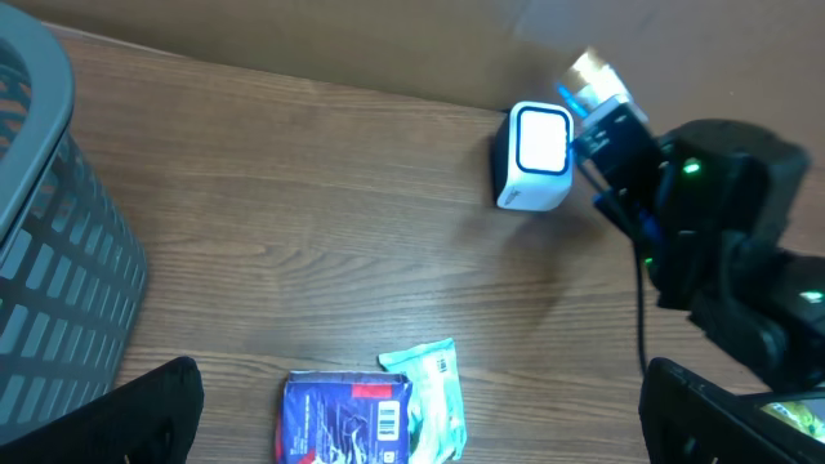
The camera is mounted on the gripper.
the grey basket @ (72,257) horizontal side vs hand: left
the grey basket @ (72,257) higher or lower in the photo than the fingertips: higher
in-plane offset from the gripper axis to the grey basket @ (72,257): 23.6 cm to the left, 6.8 cm down
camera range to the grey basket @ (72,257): 28.5 cm
